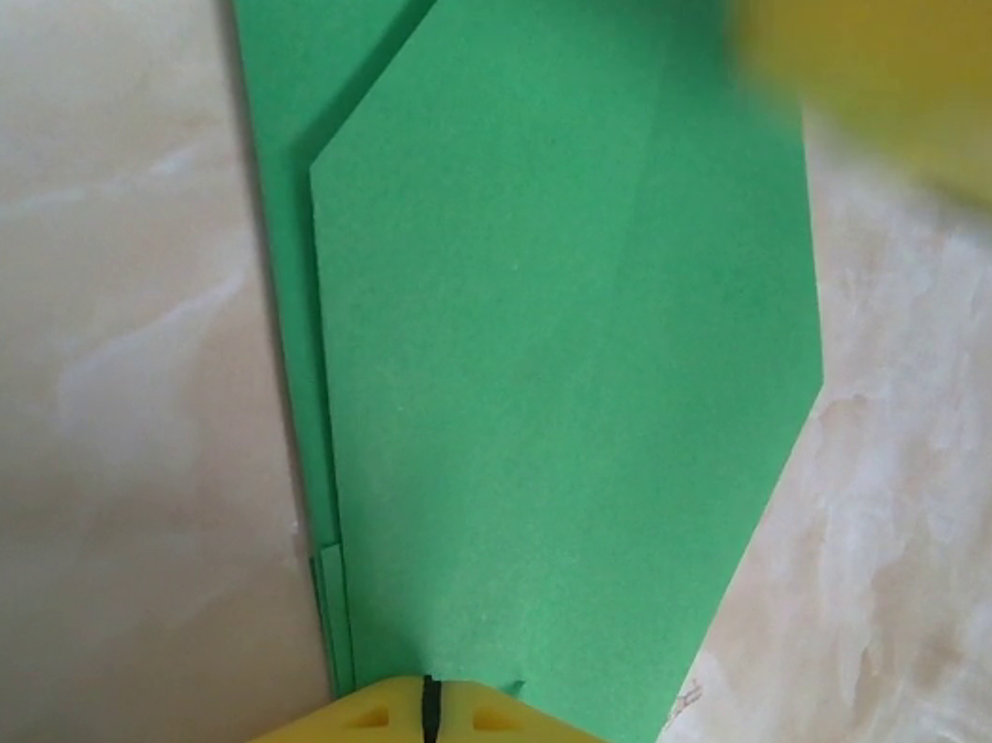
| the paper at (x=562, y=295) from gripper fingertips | 57 millimetres |
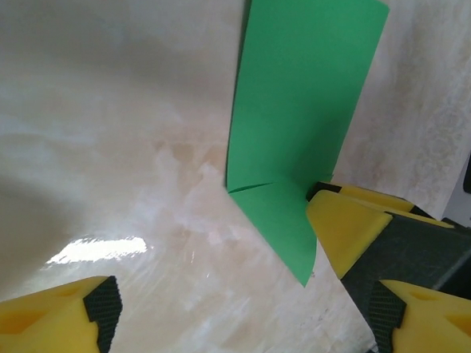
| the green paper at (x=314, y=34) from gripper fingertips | 125 millimetres |
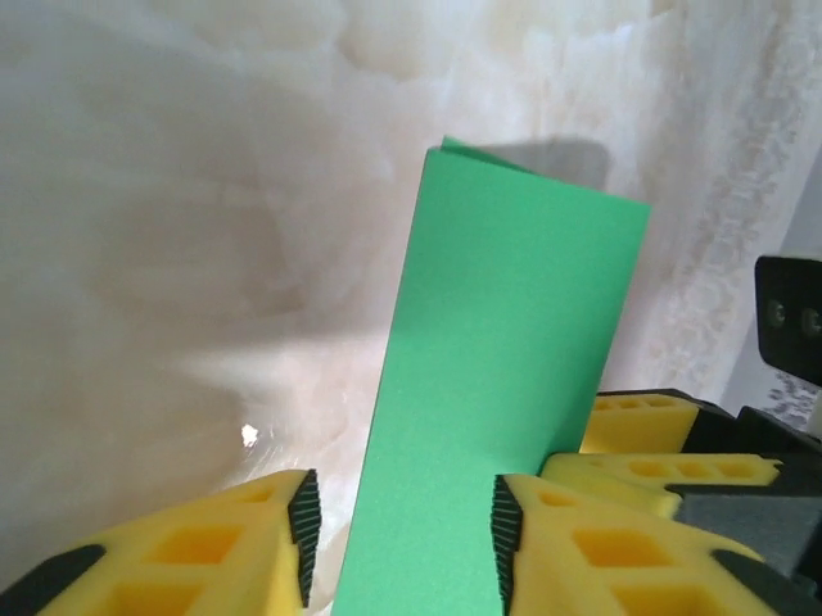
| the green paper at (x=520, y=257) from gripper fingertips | 65 millimetres |
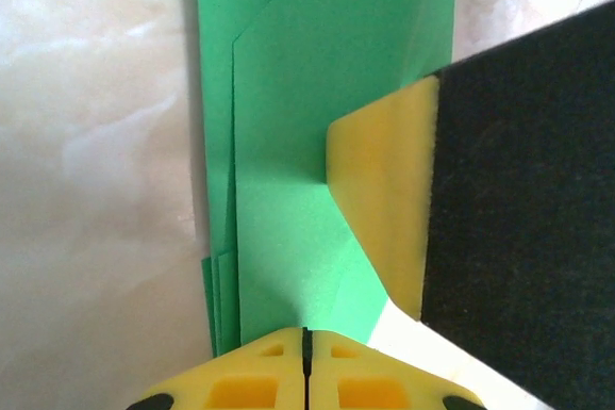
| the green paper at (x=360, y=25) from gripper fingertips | 79 millimetres |
